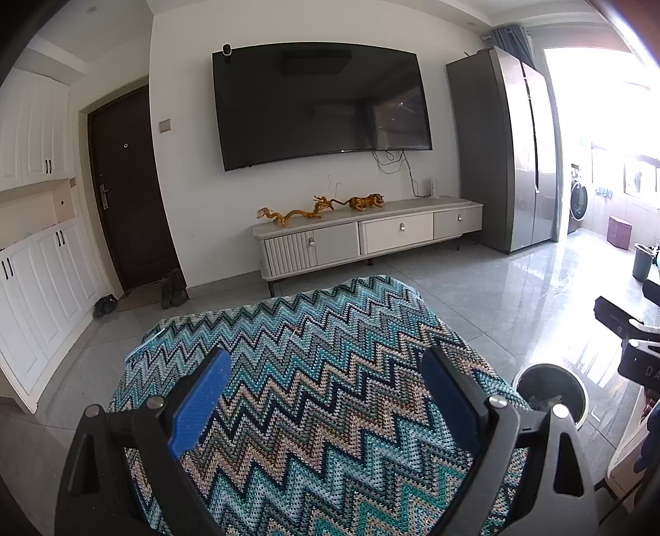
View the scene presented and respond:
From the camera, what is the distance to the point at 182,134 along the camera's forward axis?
1.29 metres

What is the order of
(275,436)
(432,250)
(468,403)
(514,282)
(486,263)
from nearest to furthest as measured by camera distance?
(468,403), (275,436), (514,282), (486,263), (432,250)

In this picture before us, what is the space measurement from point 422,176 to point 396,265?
2.689ft

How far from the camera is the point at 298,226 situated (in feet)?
4.93

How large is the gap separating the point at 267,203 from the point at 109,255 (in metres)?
1.84

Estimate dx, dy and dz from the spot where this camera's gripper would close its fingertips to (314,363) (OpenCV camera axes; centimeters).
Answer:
(-1.9, 9.6, 24.0)

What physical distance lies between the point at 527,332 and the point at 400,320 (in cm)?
99.3

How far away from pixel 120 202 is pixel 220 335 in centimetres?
231.7

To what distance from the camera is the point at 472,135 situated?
1671mm

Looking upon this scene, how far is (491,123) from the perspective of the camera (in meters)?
1.42

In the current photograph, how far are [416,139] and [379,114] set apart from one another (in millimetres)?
367

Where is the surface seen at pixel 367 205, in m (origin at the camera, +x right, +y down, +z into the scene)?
(0.289, -0.507, 1.716)

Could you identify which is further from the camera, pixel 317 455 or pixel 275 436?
pixel 275 436

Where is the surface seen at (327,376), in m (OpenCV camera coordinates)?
(0.001, 0.141, 0.342)

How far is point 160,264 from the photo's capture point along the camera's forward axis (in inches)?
80.80

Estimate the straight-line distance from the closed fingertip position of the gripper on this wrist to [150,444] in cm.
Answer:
9.8

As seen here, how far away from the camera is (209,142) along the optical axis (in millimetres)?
1358

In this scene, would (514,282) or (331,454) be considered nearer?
(331,454)

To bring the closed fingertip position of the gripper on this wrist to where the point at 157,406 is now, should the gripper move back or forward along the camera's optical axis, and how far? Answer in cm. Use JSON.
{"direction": "back", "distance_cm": 6.8}

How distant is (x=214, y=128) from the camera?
133.3 centimetres

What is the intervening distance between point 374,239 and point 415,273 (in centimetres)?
36.7

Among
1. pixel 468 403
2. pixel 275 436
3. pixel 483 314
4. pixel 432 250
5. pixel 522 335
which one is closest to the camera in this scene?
pixel 468 403

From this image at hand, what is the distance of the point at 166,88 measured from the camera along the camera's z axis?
1108 millimetres

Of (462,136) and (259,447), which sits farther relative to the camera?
(462,136)

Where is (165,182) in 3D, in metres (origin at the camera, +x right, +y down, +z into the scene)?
(-1.099, -0.652, 1.382)

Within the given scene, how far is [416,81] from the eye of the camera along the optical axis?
149.2 centimetres

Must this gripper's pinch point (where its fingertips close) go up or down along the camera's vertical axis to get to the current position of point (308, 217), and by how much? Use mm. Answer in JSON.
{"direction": "up", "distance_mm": 437}
